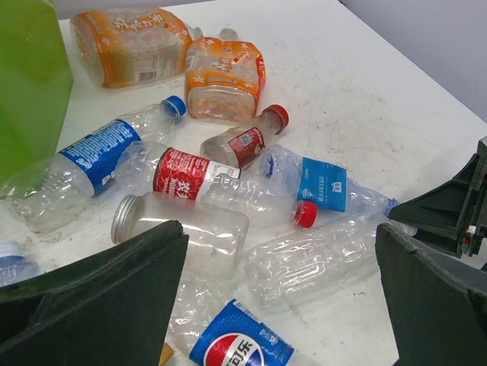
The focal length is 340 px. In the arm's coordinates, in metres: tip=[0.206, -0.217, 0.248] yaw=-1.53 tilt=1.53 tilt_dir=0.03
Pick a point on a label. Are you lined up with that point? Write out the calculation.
Label: at (238, 347)
Spot straight below the gripper: (230, 334)
Gap right in the picture ~ 0.008 m
Gap up in the picture ~ -0.010 m
Picture right, in the arm's axes = (cos(yaw), sin(yaw)) = (cos(-1.53), sin(-1.53)) = (0.041, -0.999)
Picture up, in the arm's axes = (-sin(yaw), cos(yaw)) = (0.999, 0.041)
Move = gap right * picture right + gap up * picture up = 0.008 * (0.041, -0.999) + (-0.010) * (0.999, 0.041) = (-0.010, -0.008) m
Target = tip + move = (0.206, -0.217) + (-0.010, -0.008) = (0.196, -0.225) m
Distance to move = sqrt((-0.010)**2 + (-0.008)**2) = 0.013 m
Lined up (within 0.02 m)? 0.013 < 0.02, so yes
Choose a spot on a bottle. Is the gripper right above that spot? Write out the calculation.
Bottle: at (46, 193)
Spot straight below the gripper: (230, 334)
Gap right in the picture ~ -0.197 m
Gap up in the picture ~ 0.118 m
Picture right, in the arm's axes = (cos(yaw), sin(yaw)) = (cos(-1.53), sin(-1.53)) = (0.041, -0.999)
Picture up, in the arm's axes = (-sin(yaw), cos(yaw)) = (0.999, 0.041)
Move = gap right * picture right + gap up * picture up = -0.197 * (0.041, -0.999) + 0.118 * (0.999, 0.041) = (0.110, 0.202) m
Target = tip + move = (0.206, -0.217) + (0.110, 0.202) = (0.316, -0.015) m
Distance to move = sqrt(0.110**2 + 0.202**2) = 0.230 m
Lined up (within 0.02 m)? 0.230 >= 0.02, so no
